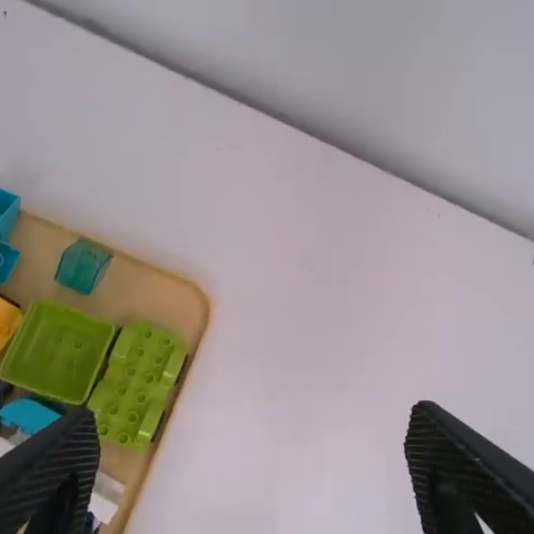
> To center the gripper on the wooden tray at pixel (170, 294), go left or right?
Left
> How far does the hand need to go straight ahead to be even with the wooden tray at pixel (170, 294)?
273 millimeters
